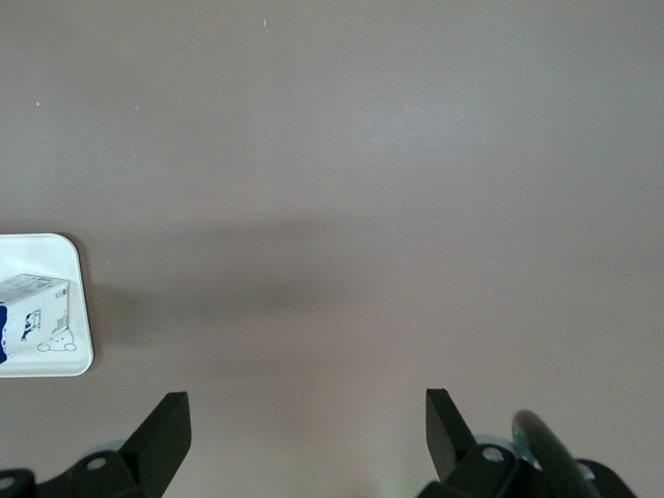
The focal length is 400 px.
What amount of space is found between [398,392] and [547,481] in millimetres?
541

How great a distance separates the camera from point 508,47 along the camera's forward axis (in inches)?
20.15

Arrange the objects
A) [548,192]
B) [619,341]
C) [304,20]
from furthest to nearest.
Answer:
[619,341]
[548,192]
[304,20]

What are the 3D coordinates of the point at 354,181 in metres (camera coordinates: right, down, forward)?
(0.027, -0.095, 0.551)

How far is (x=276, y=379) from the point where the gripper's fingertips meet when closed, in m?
0.476

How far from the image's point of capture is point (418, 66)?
51.9 centimetres

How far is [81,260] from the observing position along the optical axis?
0.581 meters

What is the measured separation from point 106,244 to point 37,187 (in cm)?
12.1

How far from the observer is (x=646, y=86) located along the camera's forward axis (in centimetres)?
51.8

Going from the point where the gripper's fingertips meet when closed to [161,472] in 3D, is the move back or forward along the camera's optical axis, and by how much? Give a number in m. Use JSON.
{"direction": "back", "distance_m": 0.041}

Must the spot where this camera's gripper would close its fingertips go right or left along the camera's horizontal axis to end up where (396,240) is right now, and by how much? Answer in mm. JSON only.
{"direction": "right", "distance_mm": 99}

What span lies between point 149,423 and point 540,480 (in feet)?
0.368

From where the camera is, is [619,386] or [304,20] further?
[619,386]

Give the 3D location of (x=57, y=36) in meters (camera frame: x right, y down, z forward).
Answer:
(-0.362, -0.280, 0.521)

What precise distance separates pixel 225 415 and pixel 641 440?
651 mm

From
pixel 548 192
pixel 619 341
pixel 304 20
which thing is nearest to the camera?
pixel 304 20

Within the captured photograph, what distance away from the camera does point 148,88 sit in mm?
532

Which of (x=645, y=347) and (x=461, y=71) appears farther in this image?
(x=645, y=347)

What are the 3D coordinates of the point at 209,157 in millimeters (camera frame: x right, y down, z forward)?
(-172, -128, 548)

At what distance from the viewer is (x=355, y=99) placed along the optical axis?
529 mm

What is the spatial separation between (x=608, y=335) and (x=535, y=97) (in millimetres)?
362

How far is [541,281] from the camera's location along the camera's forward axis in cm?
57.3

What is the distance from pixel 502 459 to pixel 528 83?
0.541 meters

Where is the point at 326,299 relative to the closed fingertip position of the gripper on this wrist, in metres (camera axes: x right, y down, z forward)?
(-0.001, 0.011, 0.422)

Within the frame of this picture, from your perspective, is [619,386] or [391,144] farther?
[619,386]

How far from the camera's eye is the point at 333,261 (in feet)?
1.883

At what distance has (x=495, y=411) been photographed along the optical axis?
61.7 cm
